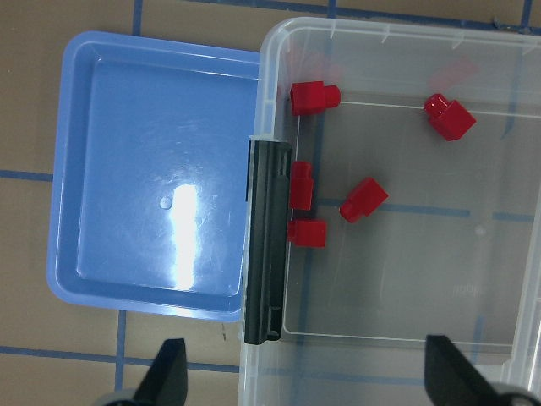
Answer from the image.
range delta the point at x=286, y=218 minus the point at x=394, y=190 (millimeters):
-156
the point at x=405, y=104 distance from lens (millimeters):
471
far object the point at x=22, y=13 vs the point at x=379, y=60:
point at x=22, y=13
